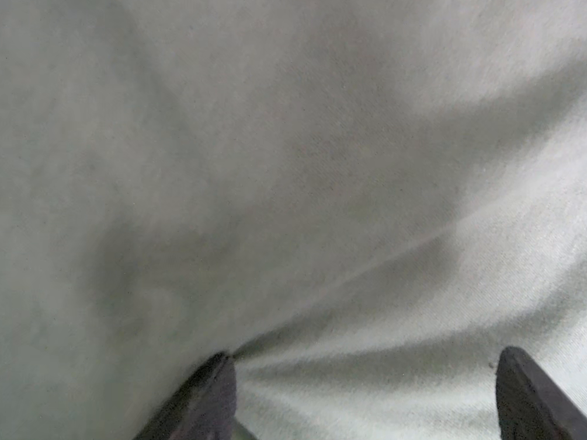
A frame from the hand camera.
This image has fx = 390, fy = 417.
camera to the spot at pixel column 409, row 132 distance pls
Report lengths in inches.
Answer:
Approx. 4.0 in
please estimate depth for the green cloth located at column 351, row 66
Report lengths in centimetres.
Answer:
Approx. 9.3 cm
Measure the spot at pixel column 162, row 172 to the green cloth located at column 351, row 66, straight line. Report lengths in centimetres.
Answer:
Approx. 5.0 cm
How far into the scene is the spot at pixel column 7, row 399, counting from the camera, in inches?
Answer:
Approx. 4.0 in
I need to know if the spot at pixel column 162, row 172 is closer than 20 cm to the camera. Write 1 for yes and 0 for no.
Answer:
1
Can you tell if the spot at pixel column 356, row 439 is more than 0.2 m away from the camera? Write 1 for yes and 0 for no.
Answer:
0
